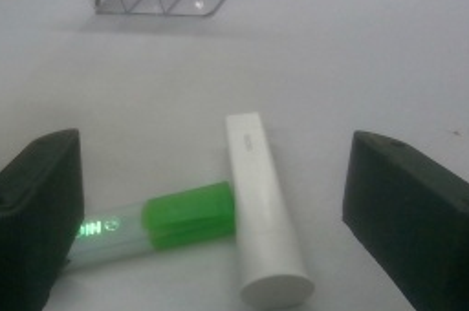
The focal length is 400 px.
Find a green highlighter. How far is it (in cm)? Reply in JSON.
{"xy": [184, 218], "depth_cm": 17.5}
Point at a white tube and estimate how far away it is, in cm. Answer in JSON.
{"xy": [279, 286], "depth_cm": 14.0}
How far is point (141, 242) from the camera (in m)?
0.182
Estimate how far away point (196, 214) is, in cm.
17.5
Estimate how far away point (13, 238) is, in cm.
6.5
